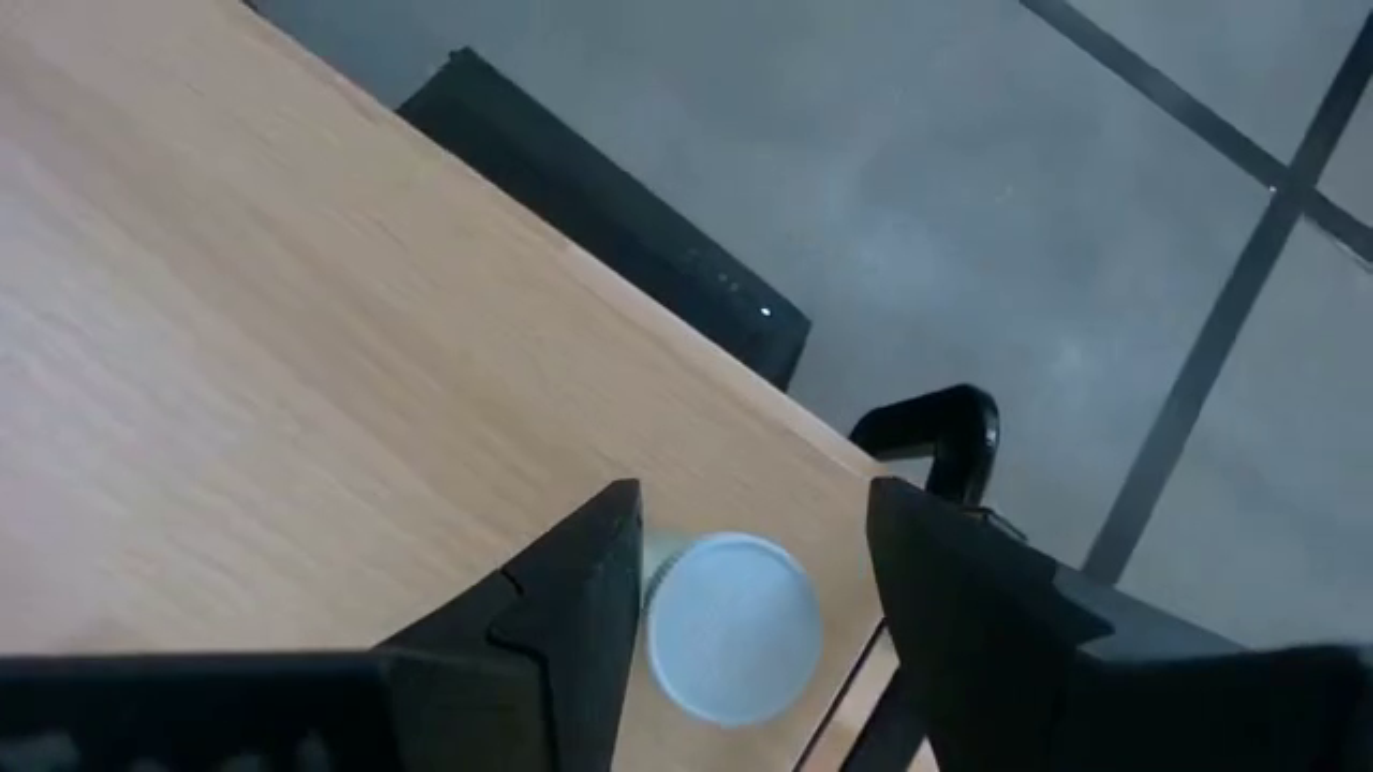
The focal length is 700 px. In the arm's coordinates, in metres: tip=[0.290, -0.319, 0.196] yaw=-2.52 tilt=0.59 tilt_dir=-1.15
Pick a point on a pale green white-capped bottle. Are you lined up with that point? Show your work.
Pale green white-capped bottle: pixel (732, 622)
Going straight down, the gripper lands at: (715, 514)
Offset right in the image ≈ -0.006 m (measured in the arm's xy plane; from this camera angle, the point appears right of the landing spot)
Offset up in the image ≈ -0.018 m
Image right, in the arm's axes = (cos(yaw), sin(yaw)) = (cos(-2.52), sin(-2.52)) = (-0.813, -0.582)
Image up, in the arm's axes = (-sin(yaw), cos(yaw)) = (0.582, -0.813)
Move = offset right × image right + offset up × image up = -0.006 × (-0.813, -0.582) + (-0.018) × (0.582, -0.813) = (-0.006, 0.018) m
Target = tip + move = (0.290, -0.319) + (-0.006, 0.018) = (0.284, -0.301) m
Length of the move = √((-0.006)² + 0.018²) = 0.019 m
Lined up (within 0.02 m)? 0.019 < 0.02, so yes
